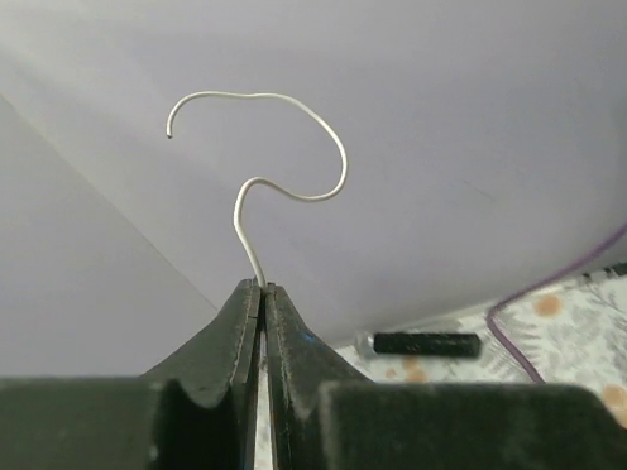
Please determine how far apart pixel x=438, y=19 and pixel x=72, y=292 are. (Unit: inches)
Around 26.8in.
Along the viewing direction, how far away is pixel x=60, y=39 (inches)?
I'd estimate 28.1in.
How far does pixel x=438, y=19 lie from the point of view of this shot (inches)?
24.8in, roughly.
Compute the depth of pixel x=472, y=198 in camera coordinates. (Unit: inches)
31.2in.
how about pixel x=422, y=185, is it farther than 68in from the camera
no
